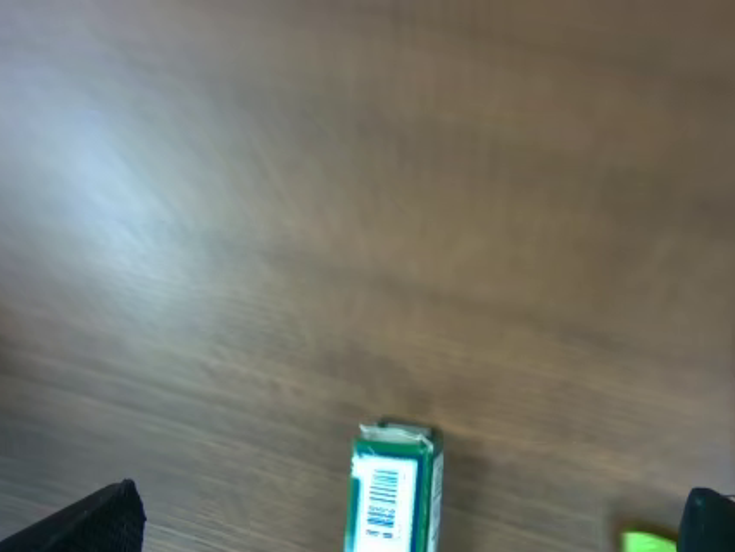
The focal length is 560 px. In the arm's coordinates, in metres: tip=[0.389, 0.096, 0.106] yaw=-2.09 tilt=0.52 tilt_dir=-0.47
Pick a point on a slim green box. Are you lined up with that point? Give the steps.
Slim green box: pixel (394, 508)
Spot straight below the gripper: (417, 444)
Gap right in the image ≈ -0.007 m
Gap up in the image ≈ -0.019 m
Image right, in the arm's axes = (cos(yaw), sin(yaw)) = (cos(-2.09), sin(-2.09)) = (-0.496, -0.868)
Image up, in the arm's axes = (-sin(yaw), cos(yaw)) = (0.868, -0.496)
Move = gap right × image right + gap up × image up = -0.007 × (-0.496, -0.868) + (-0.019) × (0.868, -0.496) = (-0.013, 0.015) m
Target = tip + move = (0.389, 0.096) + (-0.013, 0.015) = (0.376, 0.111) m
Distance to move = √((-0.013)² + 0.015²) = 0.01985 m
Lined up (within 0.02 m)? 0.01985 < 0.02, so yes
